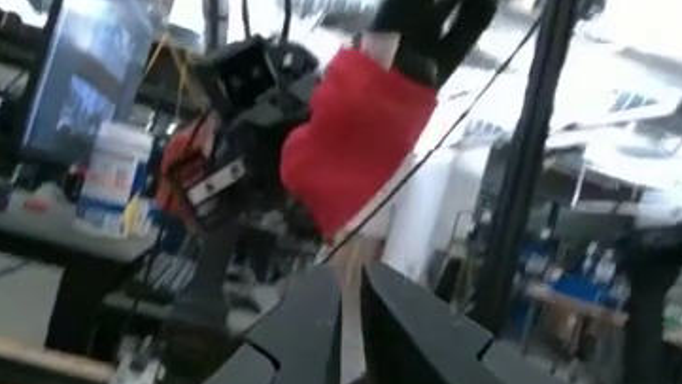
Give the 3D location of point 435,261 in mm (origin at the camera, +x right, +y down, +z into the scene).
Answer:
(834, 626, 5616)

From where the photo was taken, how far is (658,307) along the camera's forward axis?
0.851 m

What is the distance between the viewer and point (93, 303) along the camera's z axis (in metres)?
1.039

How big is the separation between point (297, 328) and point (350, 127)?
0.274 meters

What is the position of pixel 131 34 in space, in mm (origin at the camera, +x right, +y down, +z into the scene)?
(-535, -400, 1509)

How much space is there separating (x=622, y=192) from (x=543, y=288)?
1081 mm

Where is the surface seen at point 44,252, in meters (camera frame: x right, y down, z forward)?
(-0.514, 0.105, 1.018)

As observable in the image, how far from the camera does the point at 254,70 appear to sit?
0.448m

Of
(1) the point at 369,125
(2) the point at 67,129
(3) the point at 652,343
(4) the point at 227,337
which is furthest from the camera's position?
(2) the point at 67,129

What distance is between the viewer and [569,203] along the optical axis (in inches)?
223.37

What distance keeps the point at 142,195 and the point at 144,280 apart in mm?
176

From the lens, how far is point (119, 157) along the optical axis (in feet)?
3.590

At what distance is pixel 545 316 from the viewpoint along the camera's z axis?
5647 mm

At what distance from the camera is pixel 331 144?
34.7cm

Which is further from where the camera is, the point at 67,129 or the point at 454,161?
the point at 454,161

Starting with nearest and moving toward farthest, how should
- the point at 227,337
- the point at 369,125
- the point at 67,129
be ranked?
the point at 369,125
the point at 227,337
the point at 67,129

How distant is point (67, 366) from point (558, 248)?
5.473m

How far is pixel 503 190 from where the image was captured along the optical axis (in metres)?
0.805

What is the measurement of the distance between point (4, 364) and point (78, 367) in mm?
97

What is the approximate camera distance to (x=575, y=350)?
5.467m

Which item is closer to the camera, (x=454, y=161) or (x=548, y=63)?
(x=548, y=63)

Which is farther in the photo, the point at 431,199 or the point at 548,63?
the point at 431,199

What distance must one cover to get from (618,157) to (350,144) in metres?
5.599
